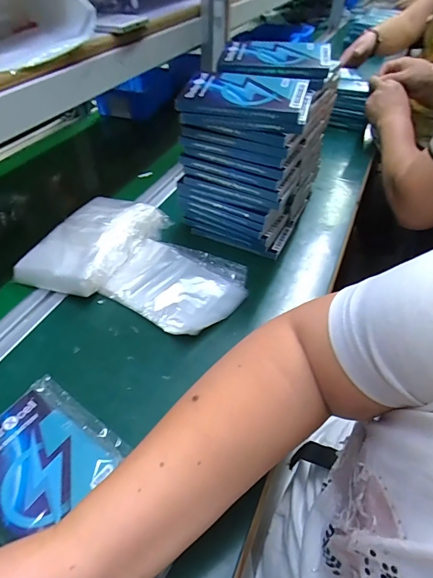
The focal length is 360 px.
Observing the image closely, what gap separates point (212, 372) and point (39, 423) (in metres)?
0.171

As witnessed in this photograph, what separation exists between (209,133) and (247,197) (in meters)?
0.087

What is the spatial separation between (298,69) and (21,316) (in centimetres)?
43.6

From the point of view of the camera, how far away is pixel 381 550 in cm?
18.7

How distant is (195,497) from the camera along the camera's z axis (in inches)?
8.01

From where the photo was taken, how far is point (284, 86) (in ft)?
1.328

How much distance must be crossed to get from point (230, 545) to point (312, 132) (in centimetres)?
46.0

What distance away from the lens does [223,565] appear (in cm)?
26.4

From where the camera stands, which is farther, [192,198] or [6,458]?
[192,198]

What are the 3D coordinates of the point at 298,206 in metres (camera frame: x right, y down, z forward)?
(0.126, -0.126, 0.558)

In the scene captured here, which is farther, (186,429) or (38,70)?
(38,70)

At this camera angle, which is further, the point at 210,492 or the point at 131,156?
the point at 131,156

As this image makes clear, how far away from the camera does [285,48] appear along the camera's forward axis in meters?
0.446

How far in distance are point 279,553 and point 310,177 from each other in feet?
1.555

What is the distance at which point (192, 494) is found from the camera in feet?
0.663

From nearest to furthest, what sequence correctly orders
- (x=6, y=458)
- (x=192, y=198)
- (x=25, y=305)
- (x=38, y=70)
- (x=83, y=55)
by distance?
(x=6, y=458) → (x=38, y=70) → (x=83, y=55) → (x=25, y=305) → (x=192, y=198)

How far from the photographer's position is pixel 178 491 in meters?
0.198

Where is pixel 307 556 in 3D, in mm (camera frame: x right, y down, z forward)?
(71, 208, 284)

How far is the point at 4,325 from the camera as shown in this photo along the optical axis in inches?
16.92

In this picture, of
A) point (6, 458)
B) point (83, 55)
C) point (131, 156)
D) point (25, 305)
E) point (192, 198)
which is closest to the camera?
point (6, 458)

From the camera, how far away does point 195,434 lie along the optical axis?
8.34 inches

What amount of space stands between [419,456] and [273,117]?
0.326 meters

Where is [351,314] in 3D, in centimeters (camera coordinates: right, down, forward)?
(8.3, 1.6, 22.3)
